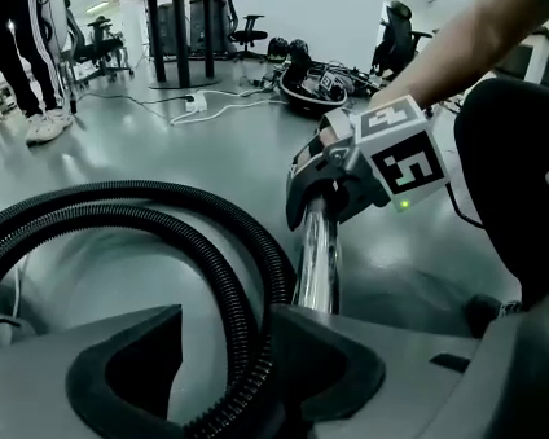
1. If I'm looking through this camera, how far away is the surface at (288, 34)? Report lengths in cm. Round it.
258 cm
2. From where the camera stands, is the surface at (271, 214) or the surface at (175, 83) closer?
The surface at (271, 214)
3. Compute the depth of the surface at (272, 137) in camera coordinates. Report lengths in cm. Round it.
64 cm
